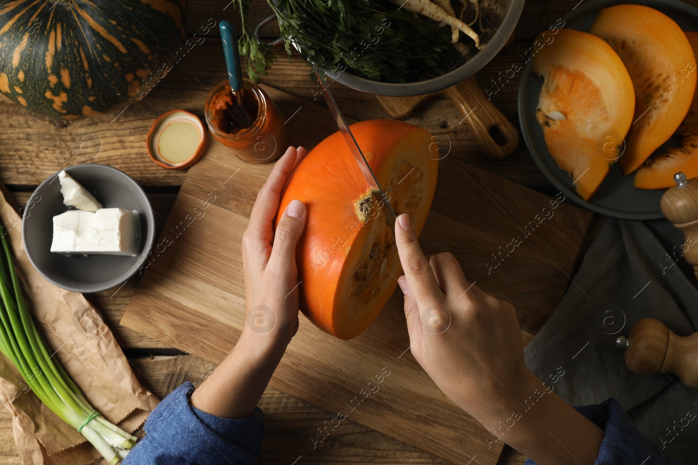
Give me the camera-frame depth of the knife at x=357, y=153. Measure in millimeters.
About 502 mm.
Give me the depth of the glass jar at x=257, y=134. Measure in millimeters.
About 580 mm.
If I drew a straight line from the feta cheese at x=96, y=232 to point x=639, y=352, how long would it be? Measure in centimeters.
About 52.4 cm.
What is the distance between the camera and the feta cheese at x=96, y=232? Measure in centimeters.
About 60.2 cm.
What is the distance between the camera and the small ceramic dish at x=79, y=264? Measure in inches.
About 25.1 in.
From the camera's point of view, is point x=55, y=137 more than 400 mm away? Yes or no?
Yes.
